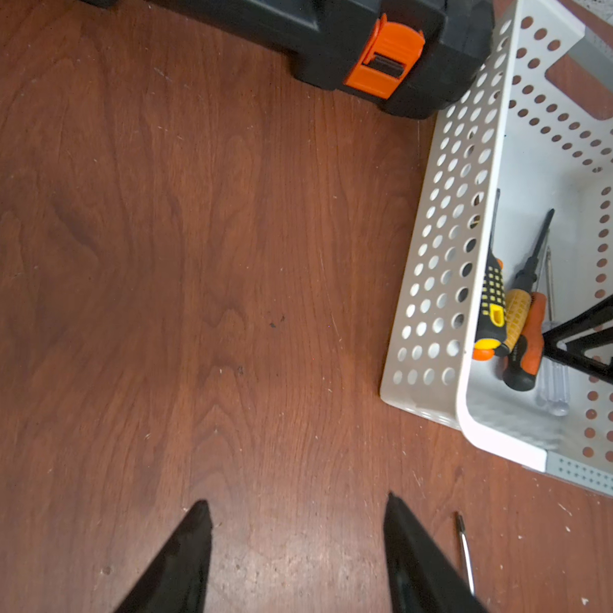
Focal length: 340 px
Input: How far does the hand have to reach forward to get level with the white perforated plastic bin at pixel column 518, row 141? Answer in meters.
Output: Approximately 0.310 m.
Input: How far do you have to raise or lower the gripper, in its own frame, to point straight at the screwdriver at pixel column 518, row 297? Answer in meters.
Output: The up/down move of the end effector in its own frame that lines it up with the screwdriver at pixel column 518, row 297 is 0.030 m down.
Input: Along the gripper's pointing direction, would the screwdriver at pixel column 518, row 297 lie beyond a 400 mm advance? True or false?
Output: False
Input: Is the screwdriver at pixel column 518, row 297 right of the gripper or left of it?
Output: Right.
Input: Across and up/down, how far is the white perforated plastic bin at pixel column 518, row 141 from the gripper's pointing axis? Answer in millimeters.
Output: The alignment correction needed for the white perforated plastic bin at pixel column 518, row 141 in the gripper's own frame is 218 mm to the right and 76 mm up.
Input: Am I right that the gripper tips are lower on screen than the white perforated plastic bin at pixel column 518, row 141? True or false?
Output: True.
